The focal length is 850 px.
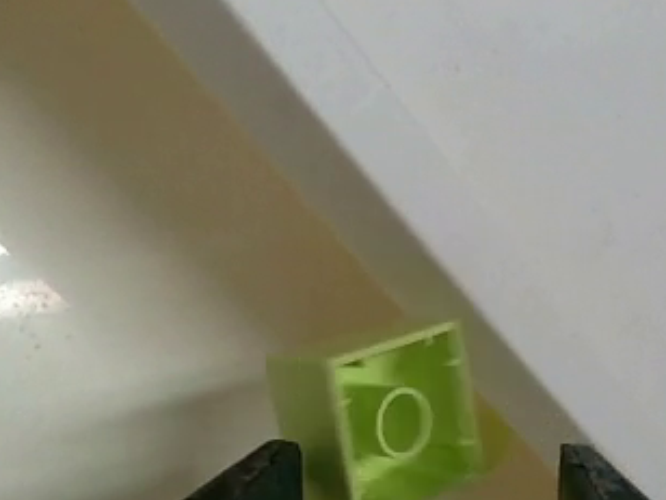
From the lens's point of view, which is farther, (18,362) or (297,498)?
(18,362)

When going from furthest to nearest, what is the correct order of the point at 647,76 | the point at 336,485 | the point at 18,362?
the point at 647,76 > the point at 18,362 > the point at 336,485

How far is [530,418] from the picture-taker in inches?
6.86

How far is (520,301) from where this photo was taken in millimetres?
162

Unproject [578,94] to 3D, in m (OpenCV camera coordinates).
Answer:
(0.058, -0.037, 0.200)

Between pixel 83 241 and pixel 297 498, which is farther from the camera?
pixel 83 241

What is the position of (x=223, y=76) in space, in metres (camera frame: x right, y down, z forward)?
(-0.016, -0.026, 0.140)

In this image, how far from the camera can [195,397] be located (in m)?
0.218

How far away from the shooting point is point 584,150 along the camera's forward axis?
0.198 m

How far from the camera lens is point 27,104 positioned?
0.672 ft

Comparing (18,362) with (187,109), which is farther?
(187,109)

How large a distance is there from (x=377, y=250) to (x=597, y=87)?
3.31 inches

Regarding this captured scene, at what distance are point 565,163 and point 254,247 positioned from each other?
0.280ft

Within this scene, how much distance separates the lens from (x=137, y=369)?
0.687 feet

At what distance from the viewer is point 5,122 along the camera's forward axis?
0.661 feet

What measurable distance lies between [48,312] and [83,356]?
0.040 ft

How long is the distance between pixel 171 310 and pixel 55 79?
5.8 centimetres

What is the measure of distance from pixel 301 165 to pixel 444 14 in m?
0.052

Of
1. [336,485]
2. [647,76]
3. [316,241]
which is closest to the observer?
[336,485]

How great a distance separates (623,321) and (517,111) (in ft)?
0.186

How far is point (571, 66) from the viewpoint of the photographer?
0.199m

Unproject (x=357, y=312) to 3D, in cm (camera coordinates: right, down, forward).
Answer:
(0.8, 1.8, 24.7)

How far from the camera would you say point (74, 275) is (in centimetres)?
20.4
